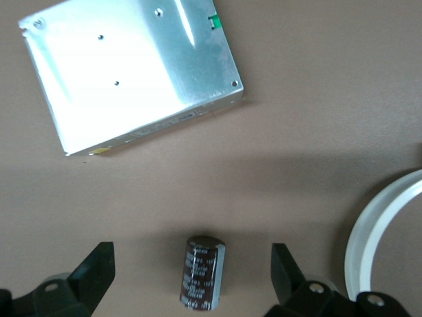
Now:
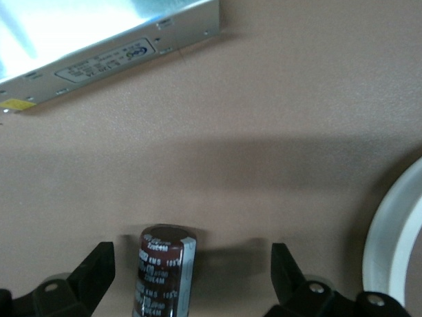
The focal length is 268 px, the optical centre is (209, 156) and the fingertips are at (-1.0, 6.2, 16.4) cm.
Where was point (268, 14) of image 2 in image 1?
[275, 87]
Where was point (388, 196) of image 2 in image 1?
[371, 202]
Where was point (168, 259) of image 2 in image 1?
[207, 259]
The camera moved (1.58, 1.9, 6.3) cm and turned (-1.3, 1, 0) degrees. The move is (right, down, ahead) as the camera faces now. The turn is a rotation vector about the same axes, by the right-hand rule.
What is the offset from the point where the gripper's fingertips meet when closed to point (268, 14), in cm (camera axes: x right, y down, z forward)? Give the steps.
Same point in image 1: (275, 87)
Lens distortion: small
Corrected for the turn = (275, 87) rotated by (1.3, -1, 0) degrees = (270, 81)
Shift in y = 81 − 14 = 67 px
Pixels from centre = 81 − 156 = -75 px
Depth = (focal length × move down − pixels from centre × move ahead) / shift = (268 × 1.9 − (-75) × 6.3) / 67 = (509.2 − (-472.5)) / 67 = 981.7 / 67 = 14.7 cm
Right of the camera = (x − centre x) × depth / focal length = (268 − 209) × 14.7 / 268 = 3.2 cm
Down from the camera = (y − centre y) × depth / focal length = (14 − 156) × 14.7 / 268 = -7.8 cm
From the fingertips = (right, down, depth) − fingertips = (3.2, -7.8, 14.7) − (-1.0, 6.2, 16.4) = (4.2, -14.0, -1.7) cm
Would closing now pinch that exact spot? no
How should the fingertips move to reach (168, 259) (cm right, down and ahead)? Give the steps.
Same point in image 1: (207, 259)
Lens distortion: small
Corrected for the turn = (207, 259) rotated by (1.3, -1, 0) degrees = (202, 252)
Shift in x = 202 − 168 = 34 px
Pixels from centre = 202 − 209 = -7 px
Depth = (focal length × move right − pixels from centre × move ahead) / shift = (268 × 1.58 − (-7) × 6.3) / 34 = (423.44 − (-44.1)) / 34 = 467.54 / 34 = 13.8 cm
Right of the camera = (x − centre x) × depth / focal length = (168 − 209) × 13.8 / 268 = -2.1 cm
Down from the camera = (y − centre y) × depth / focal length = (259 − 156) × 13.8 / 268 = 5.3 cm
From the fingertips = (right, down, depth) − fingertips = (-2.1, 5.3, 13.8) − (-1.0, 6.2, 16.4) = (-1.1, -0.9, -2.6) cm
Would closing now pinch that exact spot? maybe
